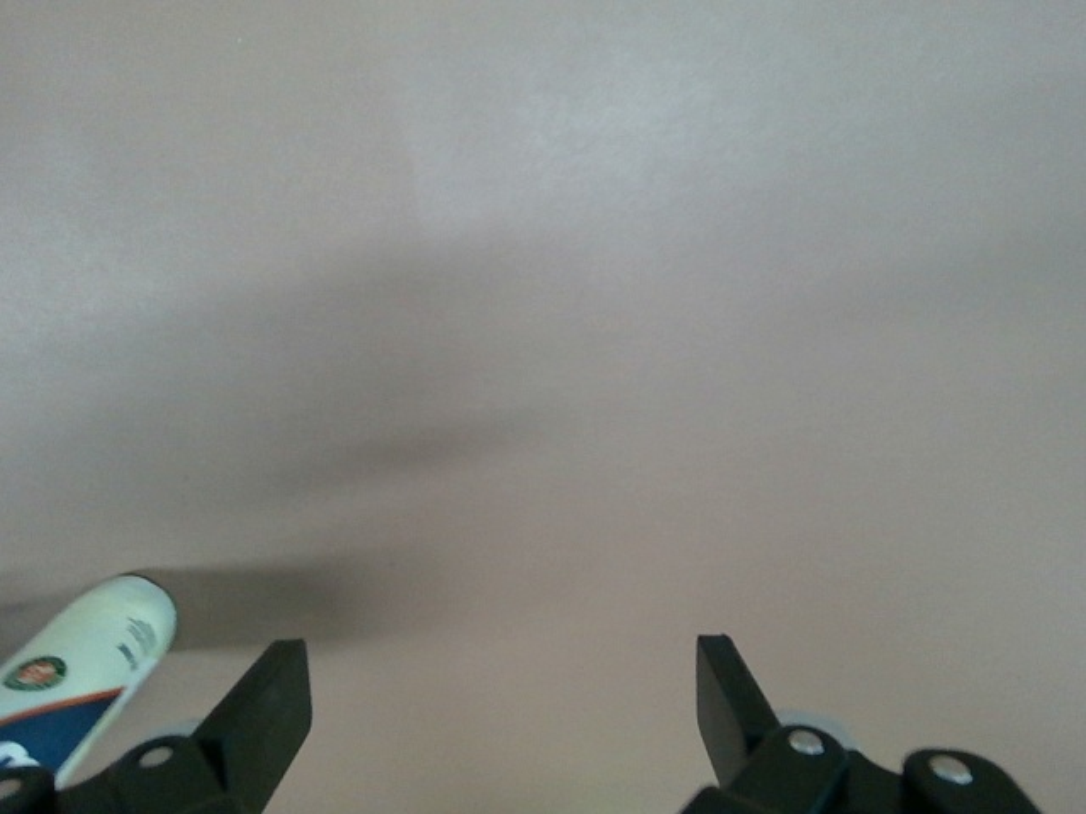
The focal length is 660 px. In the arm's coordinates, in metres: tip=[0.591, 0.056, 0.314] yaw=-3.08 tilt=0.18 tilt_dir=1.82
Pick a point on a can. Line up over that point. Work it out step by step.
Can: pixel (75, 670)
Spot straight below the gripper: (511, 364)
Error right in the picture ≈ -0.276 m
Error up in the picture ≈ -0.164 m
Picture right, in the arm's axes = (cos(yaw), sin(yaw)) = (cos(-3.08), sin(-3.08)) = (-0.998, -0.062)
Picture up, in the arm's axes = (-sin(yaw), cos(yaw)) = (0.062, -0.998)
Move = error right × picture right + error up × picture up = -0.276 × (-0.998, -0.062) + (-0.164) × (0.062, -0.998) = (0.265, 0.181) m
New position = tip + move = (0.591, 0.056) + (0.265, 0.181) = (0.856, 0.237) m
Distance to move = √(0.265² + 0.181²) = 0.321 m
Lined up before moving (within 0.02 m)? 0.321 ≥ 0.02, so no
